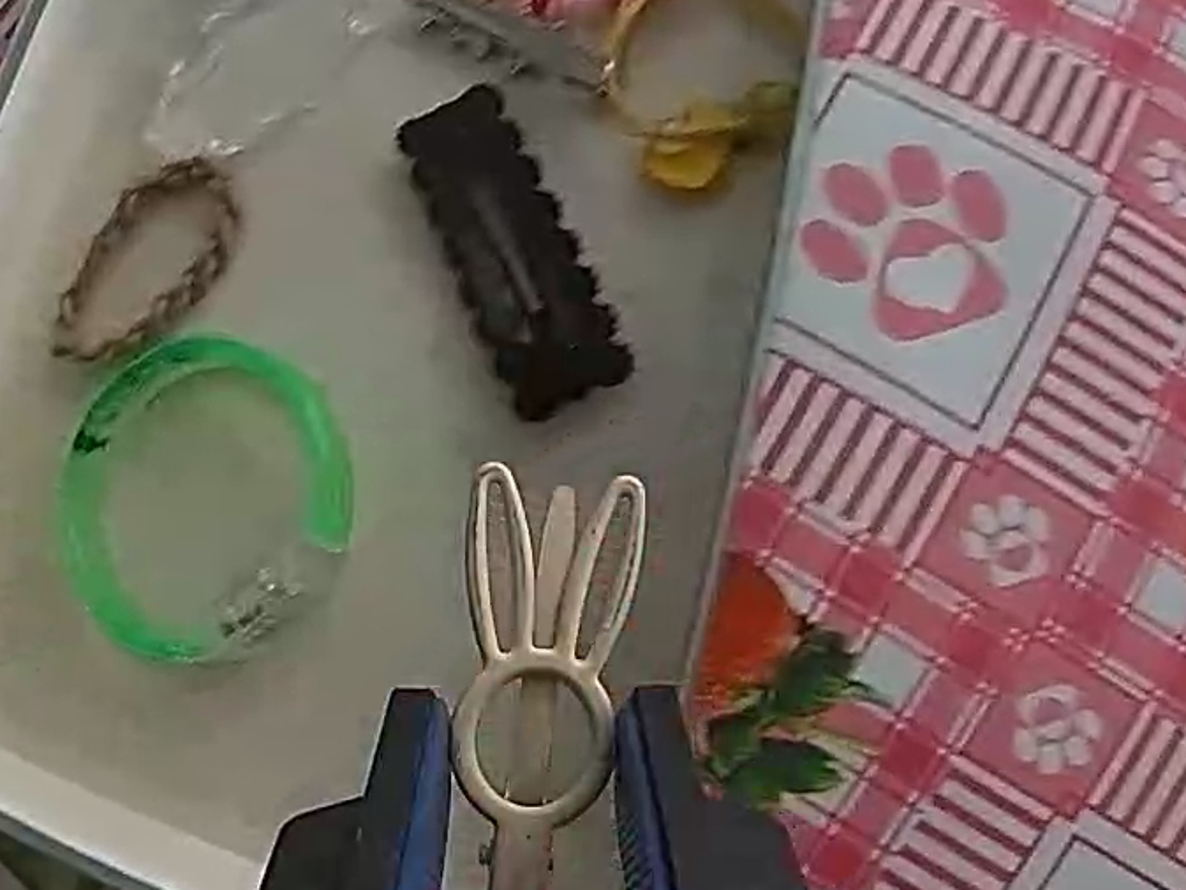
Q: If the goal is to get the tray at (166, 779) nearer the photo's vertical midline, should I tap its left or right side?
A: Left.
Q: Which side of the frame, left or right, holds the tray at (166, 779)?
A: Left.
